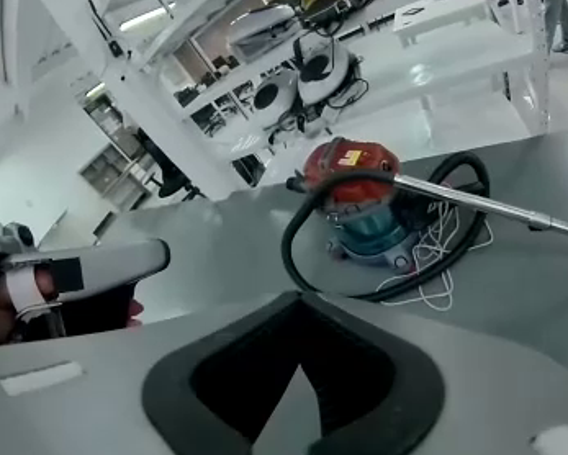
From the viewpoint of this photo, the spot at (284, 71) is 1.30 meters away.
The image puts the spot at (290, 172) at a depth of 1.96 meters.
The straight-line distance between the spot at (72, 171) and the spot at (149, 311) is 3.72 meters.
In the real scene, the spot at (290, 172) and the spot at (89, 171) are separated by 4.07 meters, point to point.
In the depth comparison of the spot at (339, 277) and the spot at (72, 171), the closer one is the spot at (339, 277).
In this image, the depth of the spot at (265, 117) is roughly 1.27 meters.
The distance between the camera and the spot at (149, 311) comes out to 1.59 meters.
